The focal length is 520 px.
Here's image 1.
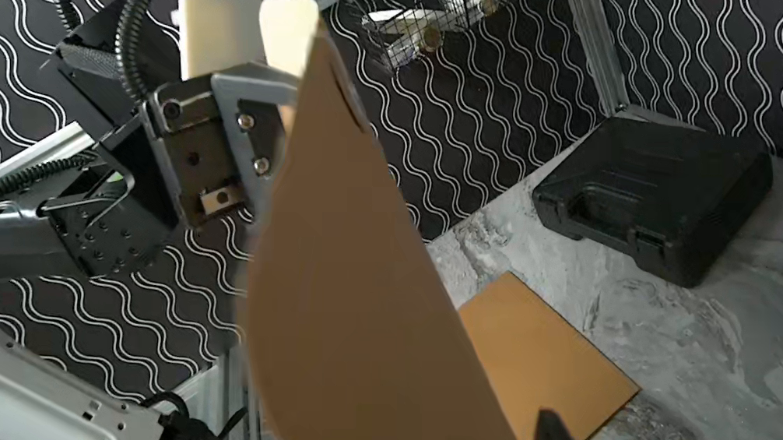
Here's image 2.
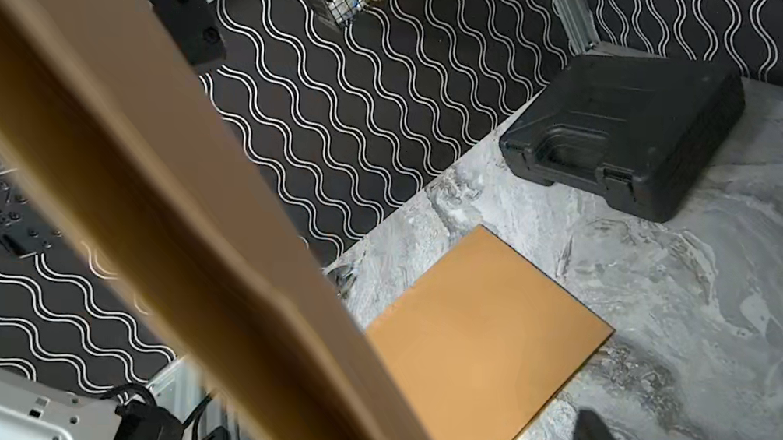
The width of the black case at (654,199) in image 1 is 234 mm.
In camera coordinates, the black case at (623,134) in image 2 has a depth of 578 mm.
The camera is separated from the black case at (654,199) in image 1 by 612 mm.
